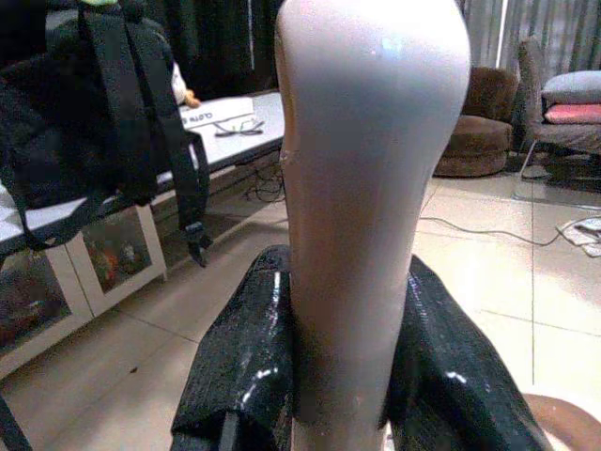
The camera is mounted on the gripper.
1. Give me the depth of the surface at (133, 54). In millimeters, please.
Approx. 525 millimeters.
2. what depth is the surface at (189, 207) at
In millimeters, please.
Approx. 601 millimeters.
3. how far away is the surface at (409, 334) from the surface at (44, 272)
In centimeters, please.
Approx. 136.6 centimeters.
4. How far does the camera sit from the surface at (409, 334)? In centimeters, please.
Approx. 6.5 centimeters.
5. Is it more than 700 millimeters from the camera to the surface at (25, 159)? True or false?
False.
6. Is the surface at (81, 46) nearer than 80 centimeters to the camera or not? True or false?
True.
